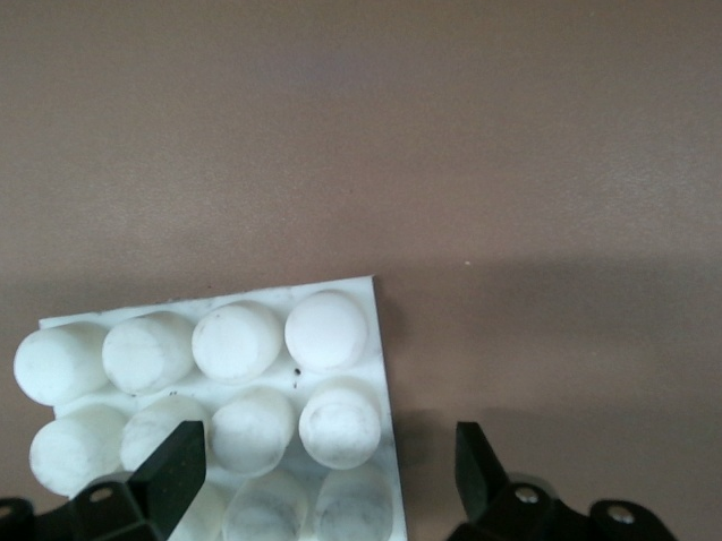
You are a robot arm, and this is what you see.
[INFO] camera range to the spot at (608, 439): 15 cm
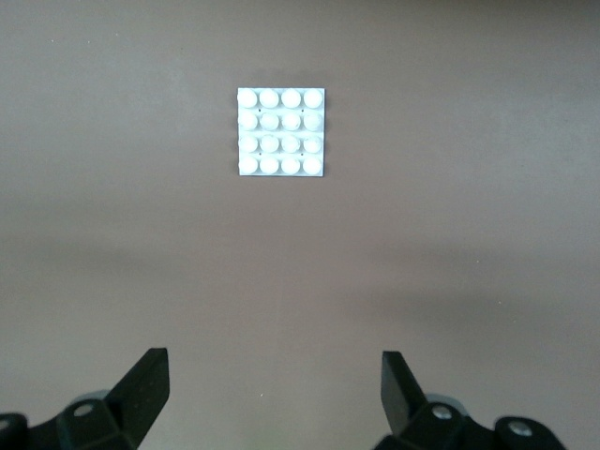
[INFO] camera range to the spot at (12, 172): 57 cm
